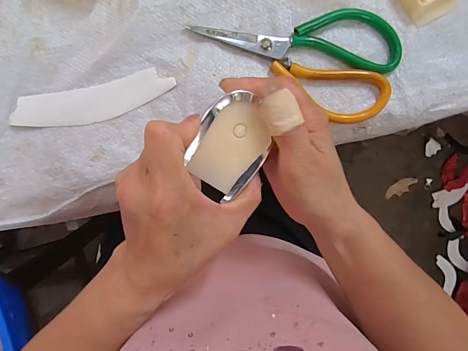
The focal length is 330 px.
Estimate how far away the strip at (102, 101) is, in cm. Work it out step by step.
Edge pixels: (8, 121), (175, 84)
True size ≈ 16.1 cm
Size in the image = √((175 − 8)² + (121 − 84)²) = 171 px
Distance = focal length × true size / size in the image = 330 × 16.1 / 171 = 31.1 cm
